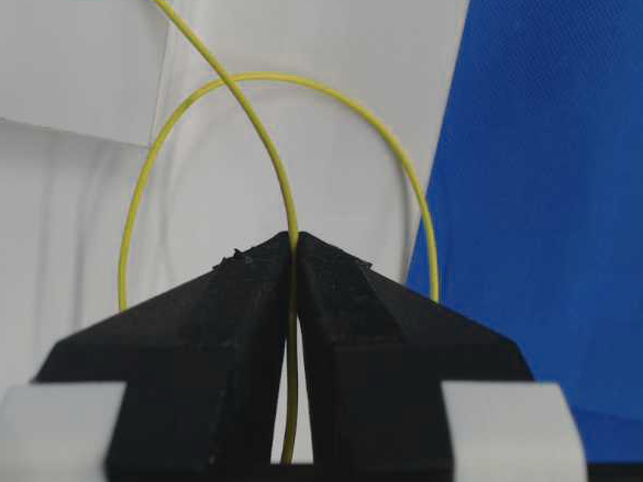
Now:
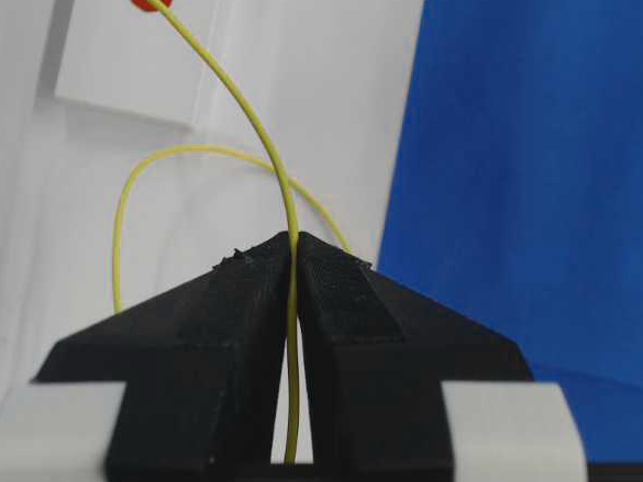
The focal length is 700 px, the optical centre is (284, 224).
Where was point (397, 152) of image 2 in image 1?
[435, 154]
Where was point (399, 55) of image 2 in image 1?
[443, 22]
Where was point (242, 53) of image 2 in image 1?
[223, 27]
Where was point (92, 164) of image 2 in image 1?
[29, 188]
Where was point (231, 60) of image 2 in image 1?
[208, 39]
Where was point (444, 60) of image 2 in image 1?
[506, 25]
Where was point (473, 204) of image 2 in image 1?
[531, 220]
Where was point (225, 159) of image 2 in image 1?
[205, 175]
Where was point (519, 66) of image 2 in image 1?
[609, 31]
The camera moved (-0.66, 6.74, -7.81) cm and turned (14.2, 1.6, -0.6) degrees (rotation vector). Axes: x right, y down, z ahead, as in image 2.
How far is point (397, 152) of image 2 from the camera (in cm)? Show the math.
Same point in image 1: (435, 154)
Lens distortion: small
Corrected for the turn = (435, 154) rotated by (-14.2, -1.6, 0.6) degrees = (415, 330)
Parallax in y = 330 - 152 = 178 px
Pixels from centre = 330 - 224 = 106 px
Depth = (focal length * move down - pixels from centre * move ahead) / parallax = (700 * 6.74 - 106 * (-7.81)) / 178 = (4718 - (-827.86)) / 178 = 5545.86 / 178 = 31.2 cm
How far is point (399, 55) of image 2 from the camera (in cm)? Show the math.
Same point in image 1: (443, 22)
Lens distortion: small
Corrected for the turn = (443, 22) rotated by (-14.2, -1.6, 0.6) degrees = (418, 203)
Parallax in y = 203 - 55 = 148 px
Pixels from centre = 203 - 224 = -21 px
Depth = (focal length * move down - pixels from centre * move ahead) / parallax = (700 * 6.74 - (-21) * (-7.81)) / 148 = (4718 - 164.01) / 148 = 4553.99 / 148 = 30.8 cm
